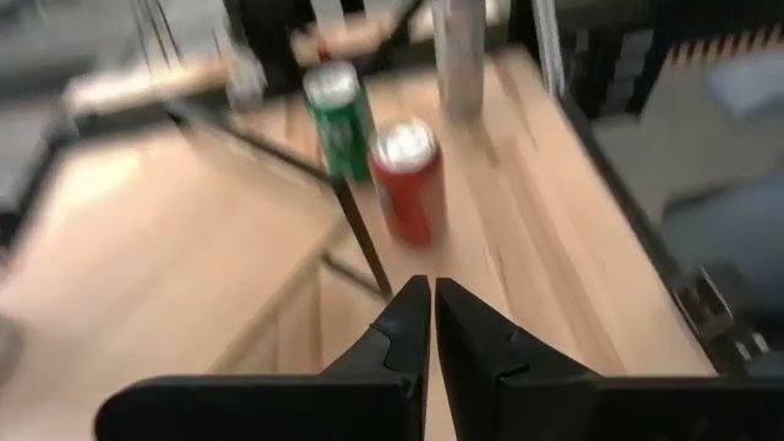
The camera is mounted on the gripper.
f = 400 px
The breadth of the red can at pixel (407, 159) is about 0.058 m.
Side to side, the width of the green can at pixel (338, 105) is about 0.060 m.
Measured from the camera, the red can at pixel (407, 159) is 0.326 m away.
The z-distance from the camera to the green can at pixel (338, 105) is 0.387 m.
